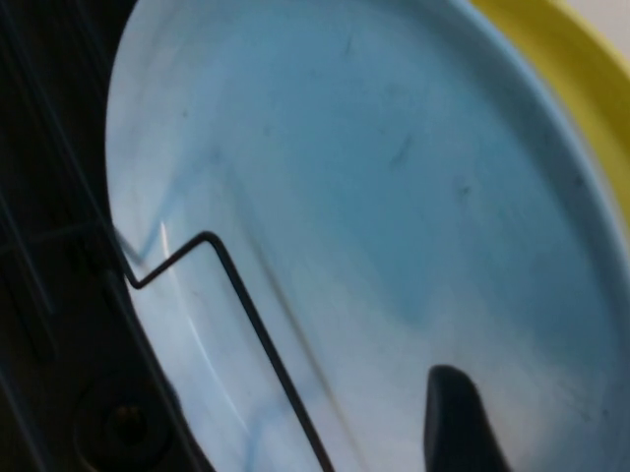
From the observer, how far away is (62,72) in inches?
11.11

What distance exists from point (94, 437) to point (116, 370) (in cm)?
2.7

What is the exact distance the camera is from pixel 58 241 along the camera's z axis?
0.838 feet

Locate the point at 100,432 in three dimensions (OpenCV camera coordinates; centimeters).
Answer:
(-8.3, 7.6, 24.0)

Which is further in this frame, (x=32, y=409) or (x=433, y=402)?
(x=32, y=409)

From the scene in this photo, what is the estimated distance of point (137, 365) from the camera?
0.26m

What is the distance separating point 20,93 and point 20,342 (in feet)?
0.37

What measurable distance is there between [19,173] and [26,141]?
0.02 metres

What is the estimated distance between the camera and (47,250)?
25.3 cm

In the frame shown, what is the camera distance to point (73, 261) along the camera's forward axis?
0.26 meters

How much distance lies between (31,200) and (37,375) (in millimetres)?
74

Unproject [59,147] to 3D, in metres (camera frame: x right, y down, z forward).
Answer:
(-0.112, -0.043, 0.271)

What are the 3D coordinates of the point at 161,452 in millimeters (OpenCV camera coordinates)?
(-61, 88, 250)

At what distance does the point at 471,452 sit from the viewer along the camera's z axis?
0.270ft

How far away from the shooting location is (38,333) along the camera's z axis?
24.2cm

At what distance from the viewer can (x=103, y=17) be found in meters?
0.30

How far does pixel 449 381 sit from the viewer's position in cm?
10.4

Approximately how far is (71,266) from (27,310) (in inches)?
0.98

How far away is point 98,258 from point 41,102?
78mm

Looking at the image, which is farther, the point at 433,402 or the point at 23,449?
the point at 23,449

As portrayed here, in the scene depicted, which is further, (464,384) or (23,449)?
(23,449)
